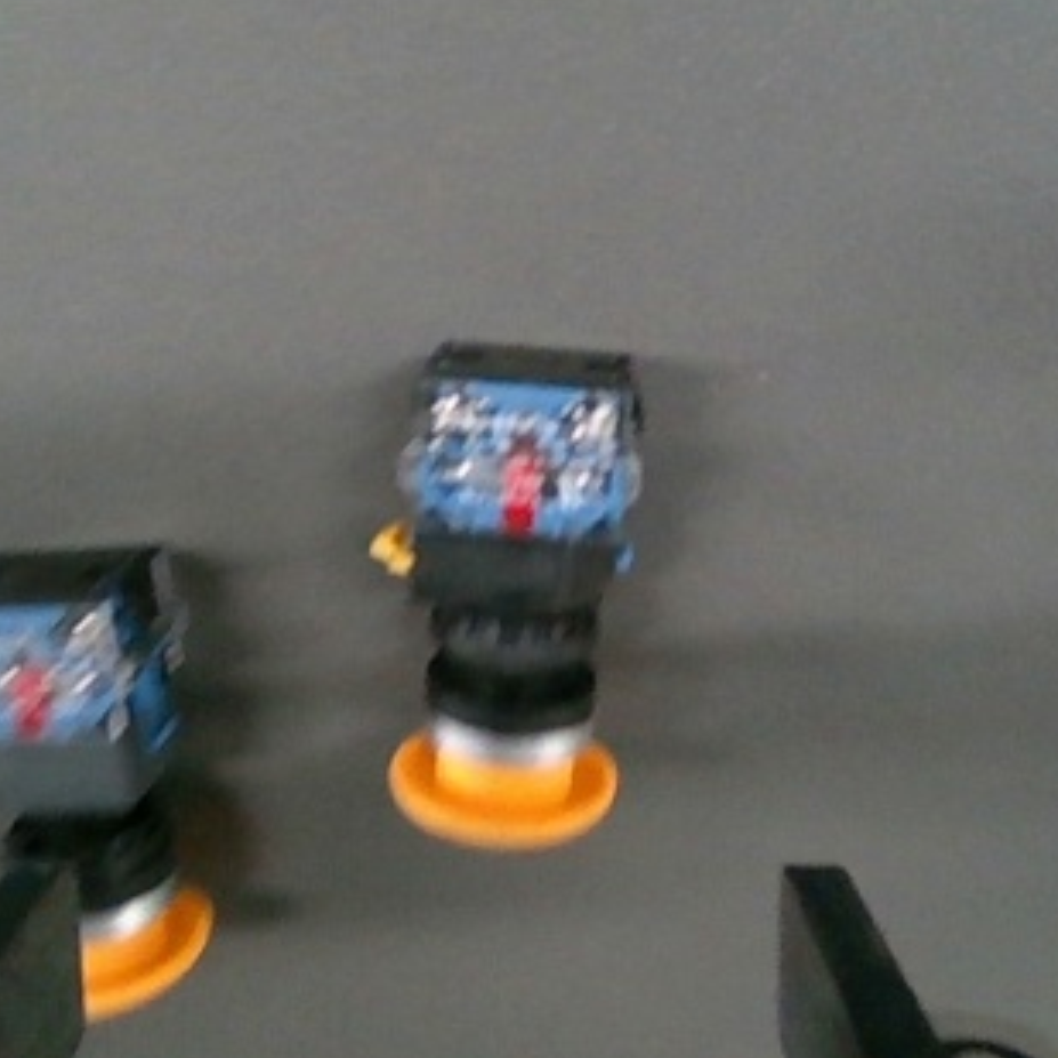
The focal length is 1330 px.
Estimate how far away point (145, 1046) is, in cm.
27.9
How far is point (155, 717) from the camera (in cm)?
23.5
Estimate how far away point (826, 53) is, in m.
0.209
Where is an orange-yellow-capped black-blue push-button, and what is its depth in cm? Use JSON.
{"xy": [460, 796], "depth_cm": 22.6}
